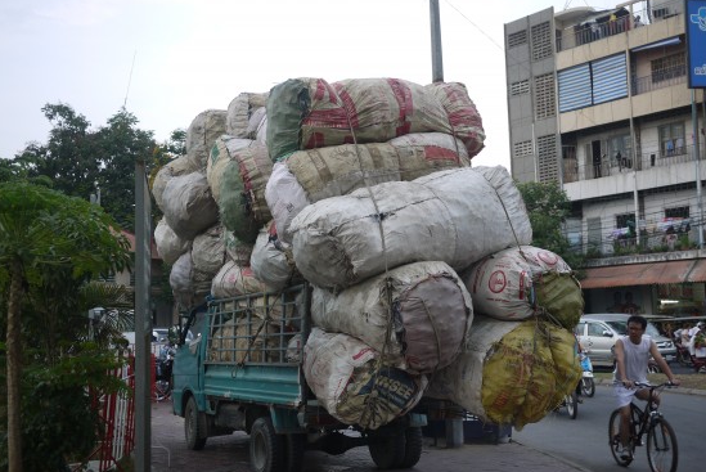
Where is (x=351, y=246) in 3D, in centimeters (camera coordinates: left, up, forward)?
(1, -7, 588)

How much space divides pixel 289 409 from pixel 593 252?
26453 mm

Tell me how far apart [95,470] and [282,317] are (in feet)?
7.46

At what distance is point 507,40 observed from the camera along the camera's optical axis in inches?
1451

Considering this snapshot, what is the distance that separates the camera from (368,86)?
24.0ft

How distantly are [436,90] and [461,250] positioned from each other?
240cm

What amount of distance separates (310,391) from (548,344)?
2155 millimetres

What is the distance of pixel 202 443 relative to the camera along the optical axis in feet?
34.4

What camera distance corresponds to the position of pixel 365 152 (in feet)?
23.2

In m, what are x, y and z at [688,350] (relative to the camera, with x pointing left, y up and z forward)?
(-9.29, -3.17, 22.35)

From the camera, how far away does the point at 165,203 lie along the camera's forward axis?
10.00m

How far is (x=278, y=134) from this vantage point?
7.23 metres

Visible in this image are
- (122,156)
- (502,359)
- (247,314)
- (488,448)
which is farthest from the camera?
(122,156)

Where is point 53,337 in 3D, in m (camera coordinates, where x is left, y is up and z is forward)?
(3.06, -1.04, 8.25)

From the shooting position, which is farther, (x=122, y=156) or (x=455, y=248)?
(x=122, y=156)

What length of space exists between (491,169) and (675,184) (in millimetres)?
25788

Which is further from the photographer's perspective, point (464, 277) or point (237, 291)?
point (237, 291)

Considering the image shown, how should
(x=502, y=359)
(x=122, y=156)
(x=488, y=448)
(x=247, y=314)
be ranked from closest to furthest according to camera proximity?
(x=502, y=359) < (x=247, y=314) < (x=488, y=448) < (x=122, y=156)

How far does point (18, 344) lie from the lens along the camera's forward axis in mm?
5435

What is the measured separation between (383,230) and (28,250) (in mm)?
2422

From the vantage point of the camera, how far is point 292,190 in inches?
271

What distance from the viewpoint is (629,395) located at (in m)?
8.28

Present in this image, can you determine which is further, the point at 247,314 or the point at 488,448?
the point at 488,448
